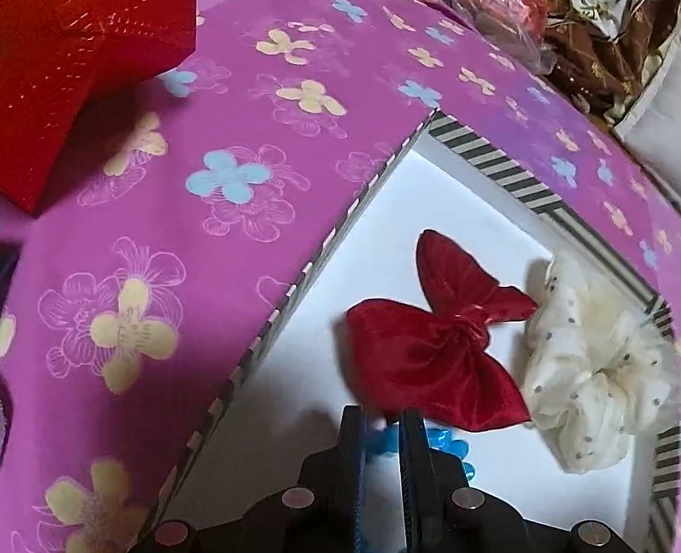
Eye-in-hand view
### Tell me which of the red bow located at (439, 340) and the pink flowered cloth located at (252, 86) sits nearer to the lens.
red bow

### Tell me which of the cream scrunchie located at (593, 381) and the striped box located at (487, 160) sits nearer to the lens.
cream scrunchie

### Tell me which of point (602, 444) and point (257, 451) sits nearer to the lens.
point (257, 451)

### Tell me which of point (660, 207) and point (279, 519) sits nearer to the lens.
point (279, 519)

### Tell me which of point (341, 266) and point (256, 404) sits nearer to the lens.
point (256, 404)

